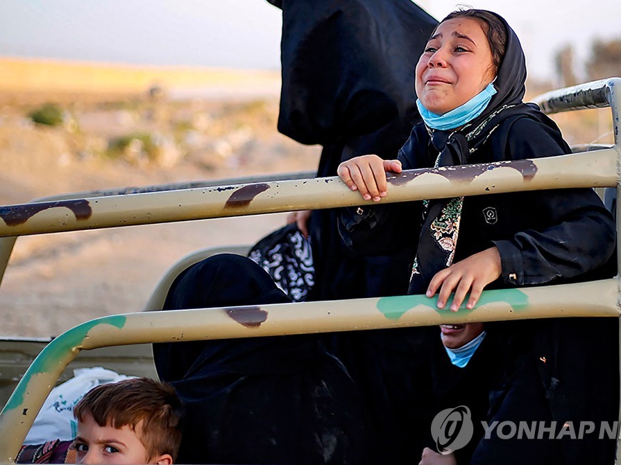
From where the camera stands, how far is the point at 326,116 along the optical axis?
2.58 meters

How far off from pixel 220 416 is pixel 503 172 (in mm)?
850

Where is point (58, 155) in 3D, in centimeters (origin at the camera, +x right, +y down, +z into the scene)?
(-609, -186, 1886)

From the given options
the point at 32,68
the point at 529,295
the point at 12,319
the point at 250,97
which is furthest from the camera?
the point at 250,97

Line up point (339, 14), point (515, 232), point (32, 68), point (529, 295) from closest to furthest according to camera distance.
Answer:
1. point (529, 295)
2. point (515, 232)
3. point (339, 14)
4. point (32, 68)

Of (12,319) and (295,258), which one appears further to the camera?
(12,319)

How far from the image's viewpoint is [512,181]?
145 cm

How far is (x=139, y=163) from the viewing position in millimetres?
21264

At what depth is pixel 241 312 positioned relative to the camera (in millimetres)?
1447

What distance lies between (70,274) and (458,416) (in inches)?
370

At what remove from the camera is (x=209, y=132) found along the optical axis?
97.1ft

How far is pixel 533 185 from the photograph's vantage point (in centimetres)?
145

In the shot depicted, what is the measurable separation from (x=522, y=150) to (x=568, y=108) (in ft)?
2.12

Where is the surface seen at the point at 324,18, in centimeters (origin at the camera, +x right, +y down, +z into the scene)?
(5, -70, 253)

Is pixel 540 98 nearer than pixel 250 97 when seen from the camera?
Yes

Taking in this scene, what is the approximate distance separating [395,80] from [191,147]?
2277 cm

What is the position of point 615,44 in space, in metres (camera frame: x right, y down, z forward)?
(15.89, -9.81, 40.00)

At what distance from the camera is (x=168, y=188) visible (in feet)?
8.85

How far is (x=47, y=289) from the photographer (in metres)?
9.60

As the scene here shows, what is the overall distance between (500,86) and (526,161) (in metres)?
0.40

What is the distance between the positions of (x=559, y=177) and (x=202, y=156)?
22.3 metres

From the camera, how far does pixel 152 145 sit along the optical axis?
22.2m

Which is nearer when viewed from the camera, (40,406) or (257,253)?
(40,406)
